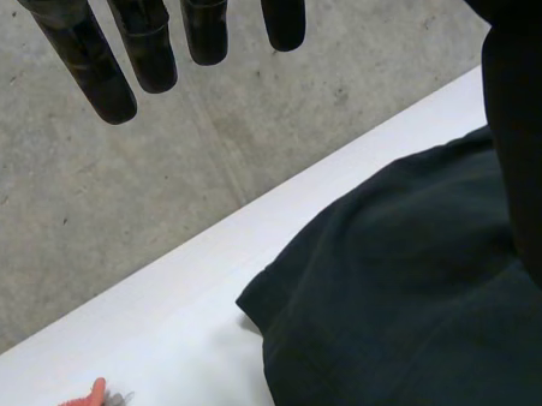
Q: From the camera's point of view, which is nearer: the point at [48, 365] or the garment located at [432, 345]?
A: garment located at [432, 345]
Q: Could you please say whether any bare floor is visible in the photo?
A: Yes, it is.
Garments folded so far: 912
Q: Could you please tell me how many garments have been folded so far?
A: So far, 912 garments have been folded.
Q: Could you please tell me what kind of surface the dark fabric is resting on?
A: A smooth white tabletop.
Q: Guess how far the point at [269, 160] is from the lens. In centimeters, please. Leave out the unit.
A: 67.7
Q: What distance separates the point at [442, 273] from the camera, in centimeters? Leave out the unit.
A: 26.3
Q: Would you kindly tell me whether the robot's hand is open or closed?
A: It looks open.
Q: In this picture, how far from the camera is the point at [118, 219], in centimeters? Leave out the unit.
A: 59.3
